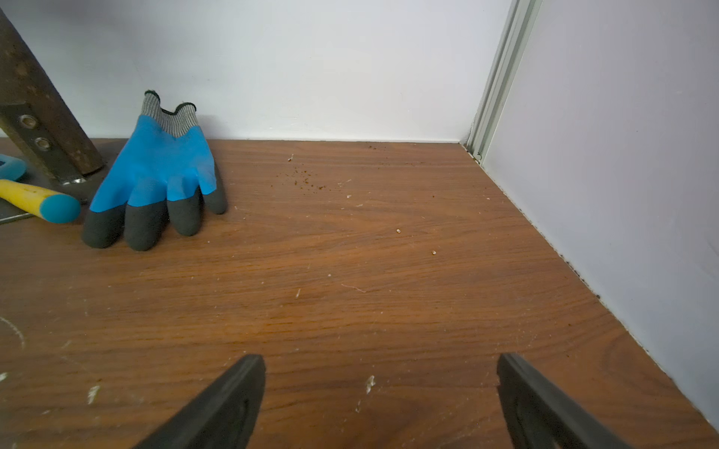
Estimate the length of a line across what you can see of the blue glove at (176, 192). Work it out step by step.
True size ≈ 12.1 cm
Opposite edges: (115, 162), (219, 213)
Size in the image = √((219 − 115)² + (213 − 162)²) = 116 px
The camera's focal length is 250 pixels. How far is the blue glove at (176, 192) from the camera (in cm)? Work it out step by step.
Depth = focal length × true size ÷ size in the image = 250 × 12.1 ÷ 116 = 26.1 cm
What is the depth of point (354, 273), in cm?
23.8
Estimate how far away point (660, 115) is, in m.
0.24
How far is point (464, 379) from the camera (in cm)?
17.6
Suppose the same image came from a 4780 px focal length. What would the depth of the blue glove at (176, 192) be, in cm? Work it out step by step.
Depth = focal length × true size ÷ size in the image = 4780 × 12.1 ÷ 116 = 498.6 cm
